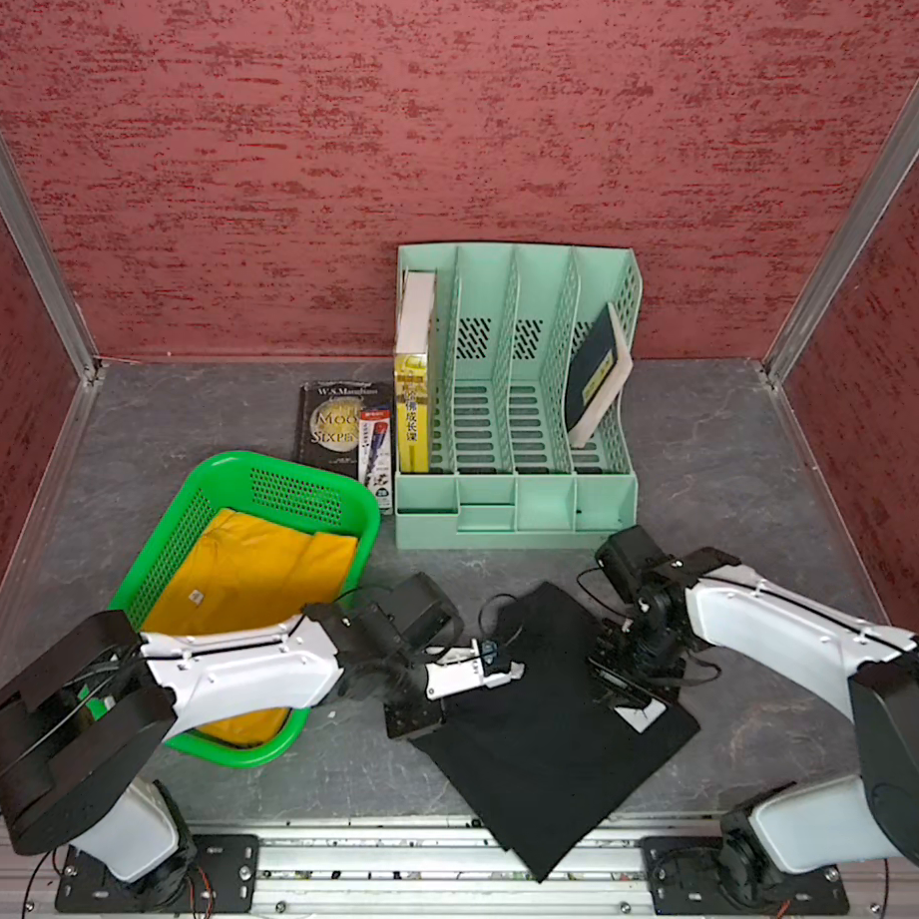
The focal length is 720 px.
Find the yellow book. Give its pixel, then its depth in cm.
(412, 351), 86.7 cm
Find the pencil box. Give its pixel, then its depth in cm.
(375, 428), 109.4 cm
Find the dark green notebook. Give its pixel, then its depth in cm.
(600, 362), 102.8 cm
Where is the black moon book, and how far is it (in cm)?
(329, 409), 113.9 cm
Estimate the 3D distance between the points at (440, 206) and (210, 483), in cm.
50.6
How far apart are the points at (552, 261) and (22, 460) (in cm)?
83.3
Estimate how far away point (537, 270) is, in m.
1.034
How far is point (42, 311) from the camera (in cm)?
114.0
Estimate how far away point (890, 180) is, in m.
0.982
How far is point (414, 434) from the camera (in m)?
0.971
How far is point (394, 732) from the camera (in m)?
0.754
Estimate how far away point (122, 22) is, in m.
0.847
